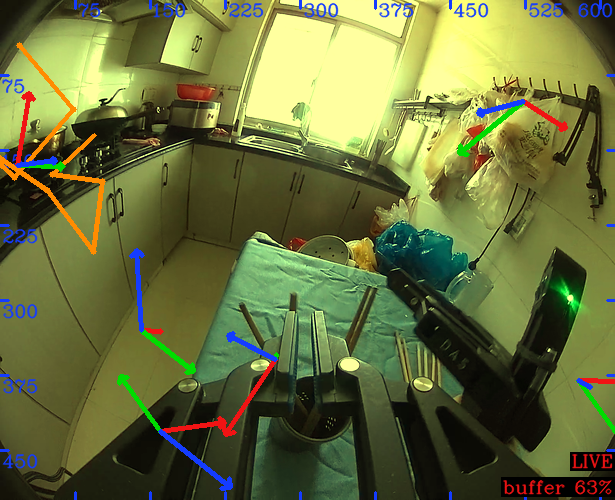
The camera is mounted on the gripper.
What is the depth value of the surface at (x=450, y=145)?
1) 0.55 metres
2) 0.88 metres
2

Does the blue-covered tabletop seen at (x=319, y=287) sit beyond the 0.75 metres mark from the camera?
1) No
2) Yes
1

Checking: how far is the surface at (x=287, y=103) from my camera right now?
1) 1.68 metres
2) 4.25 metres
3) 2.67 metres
1

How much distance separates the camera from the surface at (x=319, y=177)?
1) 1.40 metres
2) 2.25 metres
1

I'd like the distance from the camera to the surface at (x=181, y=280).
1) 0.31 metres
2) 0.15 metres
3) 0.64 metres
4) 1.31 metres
4

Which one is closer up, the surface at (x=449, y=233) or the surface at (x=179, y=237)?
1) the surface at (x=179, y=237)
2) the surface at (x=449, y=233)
2

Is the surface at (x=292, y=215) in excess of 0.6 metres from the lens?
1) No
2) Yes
2

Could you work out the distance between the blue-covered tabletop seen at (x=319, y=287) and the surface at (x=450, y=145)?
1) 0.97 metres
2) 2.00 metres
1

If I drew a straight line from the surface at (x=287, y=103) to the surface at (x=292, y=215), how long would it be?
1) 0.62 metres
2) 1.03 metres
2

